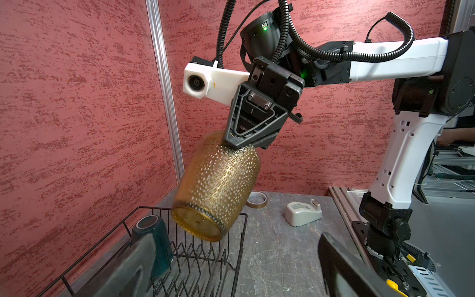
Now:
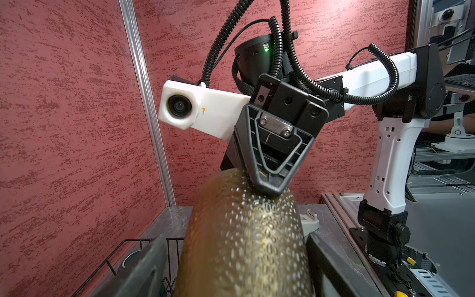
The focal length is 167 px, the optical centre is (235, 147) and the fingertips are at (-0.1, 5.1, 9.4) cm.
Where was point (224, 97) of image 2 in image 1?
[229, 75]
